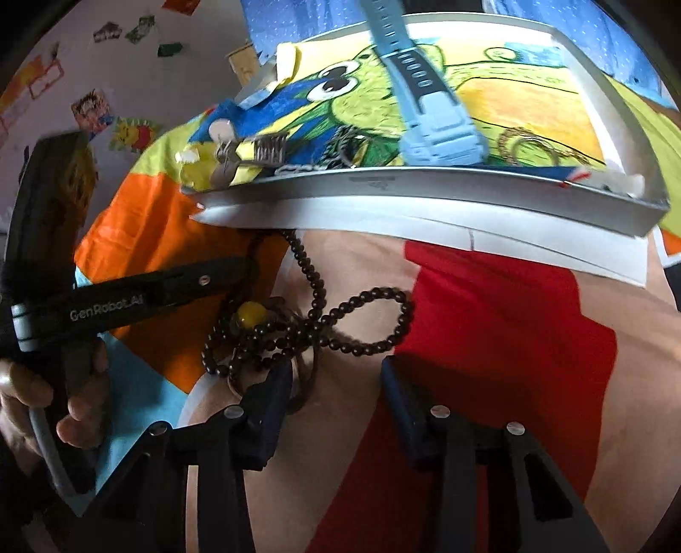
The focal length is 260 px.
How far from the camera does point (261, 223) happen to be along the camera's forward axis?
17.0 cm

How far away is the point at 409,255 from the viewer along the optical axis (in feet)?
0.414

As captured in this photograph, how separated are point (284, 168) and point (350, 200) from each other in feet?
0.193

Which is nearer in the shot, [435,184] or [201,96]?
[435,184]

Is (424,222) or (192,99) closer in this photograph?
(424,222)

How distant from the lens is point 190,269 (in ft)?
0.369

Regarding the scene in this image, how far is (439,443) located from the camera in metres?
0.063

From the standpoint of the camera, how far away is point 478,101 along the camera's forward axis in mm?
121

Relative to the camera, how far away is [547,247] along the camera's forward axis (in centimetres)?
9.8

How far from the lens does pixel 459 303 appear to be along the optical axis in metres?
0.113

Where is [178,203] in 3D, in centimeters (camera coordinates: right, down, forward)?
(-16.7, -9.9, 22.9)

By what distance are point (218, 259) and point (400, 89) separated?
0.136 metres

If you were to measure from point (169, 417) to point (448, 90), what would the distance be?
194mm

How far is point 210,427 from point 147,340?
0.338 feet

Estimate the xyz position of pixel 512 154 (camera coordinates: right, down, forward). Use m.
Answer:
(0.098, -0.079, 0.105)

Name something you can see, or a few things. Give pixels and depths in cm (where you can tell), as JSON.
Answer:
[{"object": "dark beaded necklace", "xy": [315, 315]}, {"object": "shallow white box", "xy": [426, 189], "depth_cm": 11.3}, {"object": "gold ring chain", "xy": [528, 147]}, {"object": "yellow bead", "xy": [251, 317], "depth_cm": 13.0}]

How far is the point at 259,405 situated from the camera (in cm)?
7.9

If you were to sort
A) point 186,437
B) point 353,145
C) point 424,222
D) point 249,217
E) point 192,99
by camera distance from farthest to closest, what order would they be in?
1. point 192,99
2. point 249,217
3. point 353,145
4. point 424,222
5. point 186,437
